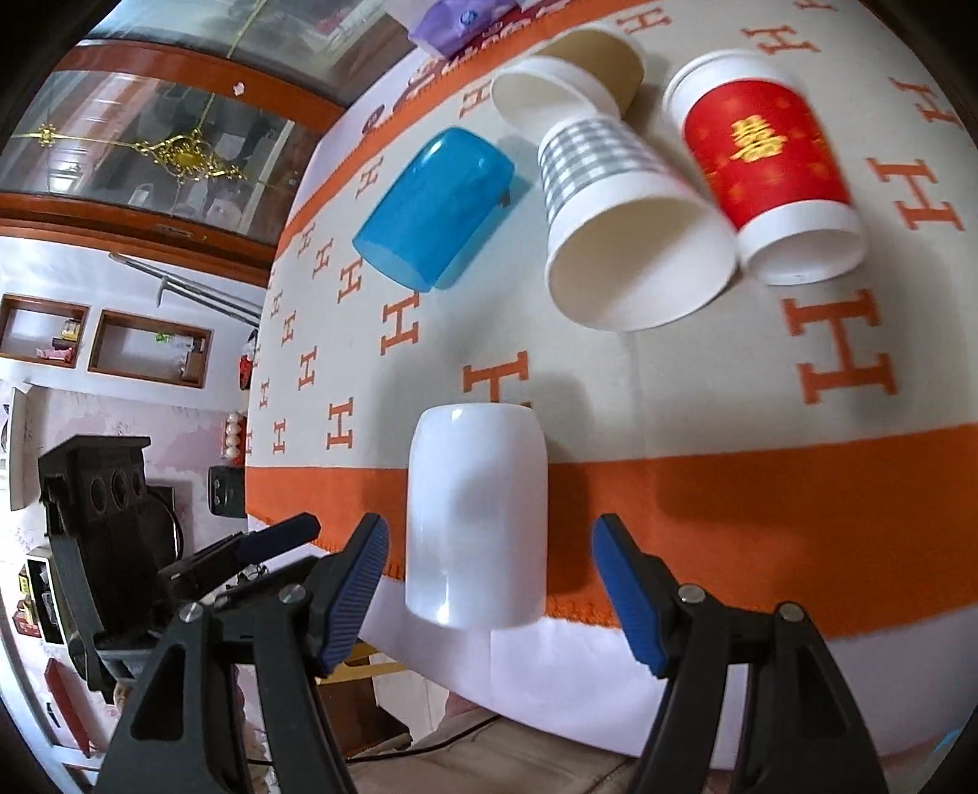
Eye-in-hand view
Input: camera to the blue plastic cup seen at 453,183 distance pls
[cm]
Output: Approx. 18.2 cm
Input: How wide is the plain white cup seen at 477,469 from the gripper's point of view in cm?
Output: Approx. 5.6 cm
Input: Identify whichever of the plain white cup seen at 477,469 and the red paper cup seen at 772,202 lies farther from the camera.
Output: The plain white cup
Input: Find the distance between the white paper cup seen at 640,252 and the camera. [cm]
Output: Approx. 12.0 cm
